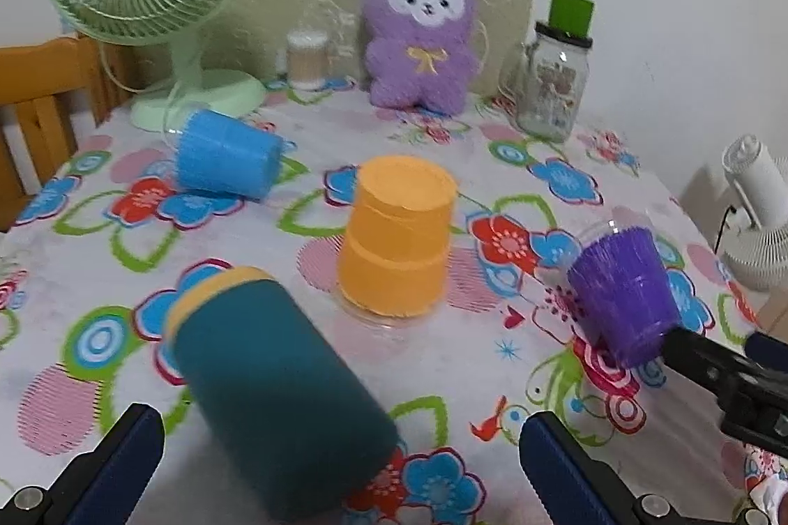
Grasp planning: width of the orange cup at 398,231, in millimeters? approximately 56 millimeters
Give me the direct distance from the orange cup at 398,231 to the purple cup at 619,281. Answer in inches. approximately 5.5 inches
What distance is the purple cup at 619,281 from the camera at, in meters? approximately 0.216 meters
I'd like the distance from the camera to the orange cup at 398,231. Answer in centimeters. approximately 21.3 centimeters
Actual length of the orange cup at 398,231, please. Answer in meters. approximately 0.091 meters
